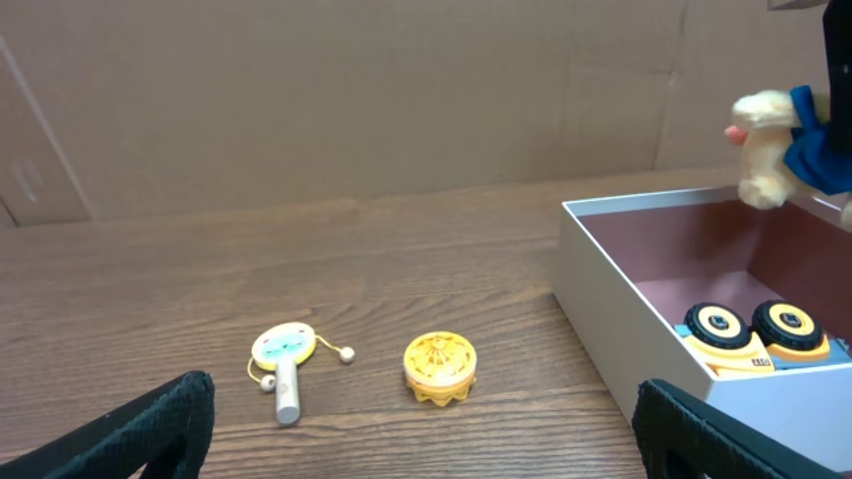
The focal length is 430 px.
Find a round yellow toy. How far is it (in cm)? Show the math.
Location: (439, 359)
Edges: (439, 331), (439, 405)
Size in pixels = 405 − 331 = 74 px
Physical size ≈ 5.3 cm
Distance = focal length × physical size / size in pixels = 430 × 5.3 / 74 = 30.8 cm
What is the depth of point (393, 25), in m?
0.51
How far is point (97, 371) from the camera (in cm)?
34.7
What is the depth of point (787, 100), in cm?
25.9
